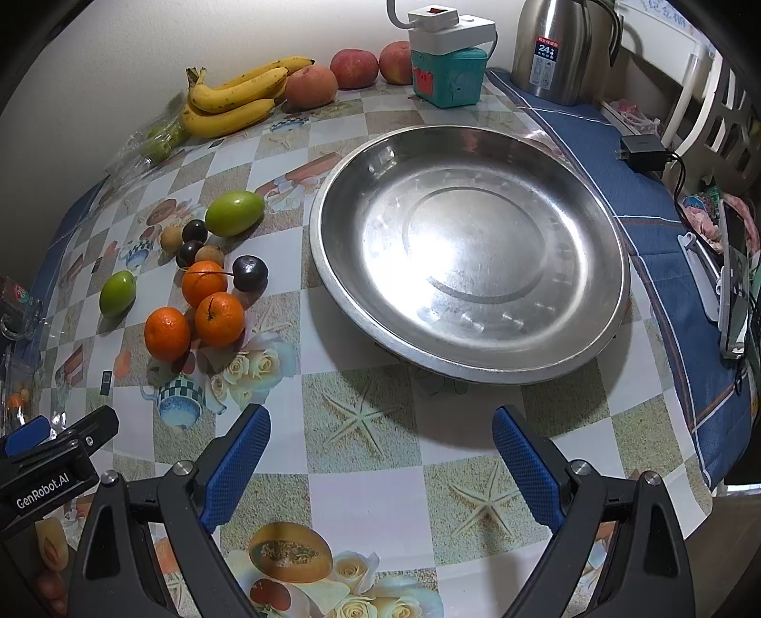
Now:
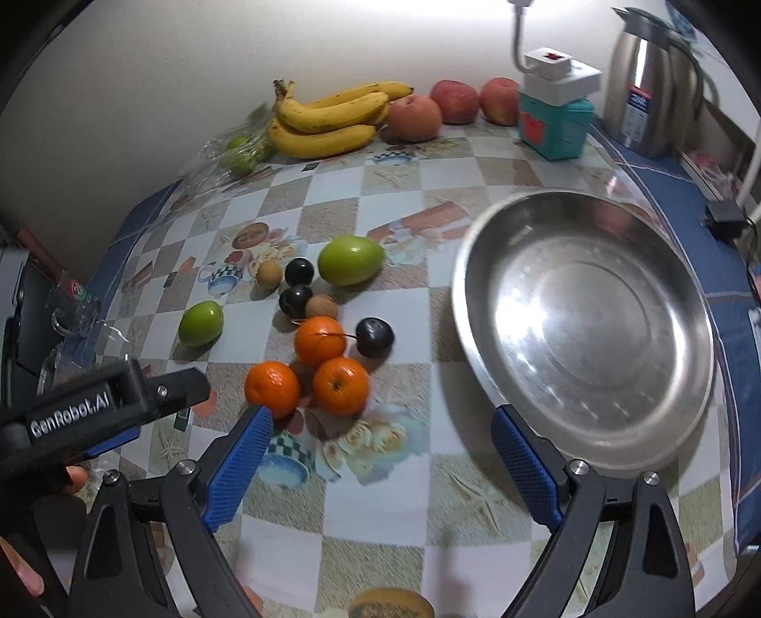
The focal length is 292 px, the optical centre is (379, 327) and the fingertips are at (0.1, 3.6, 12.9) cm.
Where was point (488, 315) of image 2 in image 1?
[353, 242]
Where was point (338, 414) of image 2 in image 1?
[218, 345]
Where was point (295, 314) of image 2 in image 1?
[188, 267]
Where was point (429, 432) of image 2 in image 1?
[299, 354]
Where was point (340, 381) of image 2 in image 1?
[213, 311]
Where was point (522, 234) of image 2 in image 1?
[389, 167]
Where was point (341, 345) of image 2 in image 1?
[220, 284]
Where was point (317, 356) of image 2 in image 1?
[198, 295]
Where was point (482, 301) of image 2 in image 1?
[346, 229]
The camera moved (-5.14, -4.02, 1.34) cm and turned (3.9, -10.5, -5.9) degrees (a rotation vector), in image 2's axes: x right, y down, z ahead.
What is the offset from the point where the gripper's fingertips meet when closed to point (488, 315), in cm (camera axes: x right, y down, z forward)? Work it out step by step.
Same point in image 1: (353, 242)
Lens distortion: too large to triangulate
Estimated depth ~ 19.5 cm
Right of the camera ~ 7.7 cm
Down from the camera ~ -0.8 cm
From the fingertips = (right, down, depth) - fingertips = (7.7, -0.8, 19.5) - (0.1, 3.6, 12.9) = (7.6, -4.4, 6.6) cm
Between the fingers? no
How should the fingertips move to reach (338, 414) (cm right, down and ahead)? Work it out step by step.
Same point in image 1: (218, 345)
Lens distortion: noticeable, but triangulation still works here
Corrected for the turn = (218, 345) rotated by (-3.9, 10.5, 5.9) degrees = (280, 350)
Shift in y = 350 - 414 = -64 px
Pixels from centre = 350 - 327 = 23 px
Depth = (focal length * move down - pixels from centre * move ahead) / shift = (292 * (-4.02) - 23 * 1.34) / (-64) = (-1173.84 - 30.82) / (-64) = -1204.66 / (-64) = 18.8 cm
Right of the camera ~ -2.7 cm
Down from the camera ~ 5.9 cm
From the fingertips = (right, down, depth) - fingertips = (-2.7, 5.9, 18.8) - (0.1, 3.6, 12.9) = (-2.8, 2.3, 5.9) cm
Between the fingers? no
